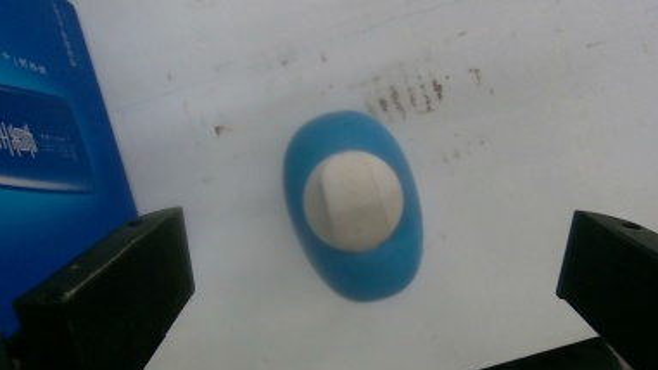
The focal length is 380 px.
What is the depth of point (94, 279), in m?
0.063
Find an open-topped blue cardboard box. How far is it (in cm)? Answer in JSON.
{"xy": [30, 156], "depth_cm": 21.2}
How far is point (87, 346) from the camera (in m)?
0.061
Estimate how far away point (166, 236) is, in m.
0.085
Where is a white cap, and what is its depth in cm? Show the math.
Location: (354, 203)
Edge pixels: (354, 151), (354, 251)
Apparent span = 251 - 151 = 100 px
Physical span ≈ 3.3 cm
Distance from the camera = focal length * physical span / apparent span = 380 * 3.3 / 100 = 12.5 cm
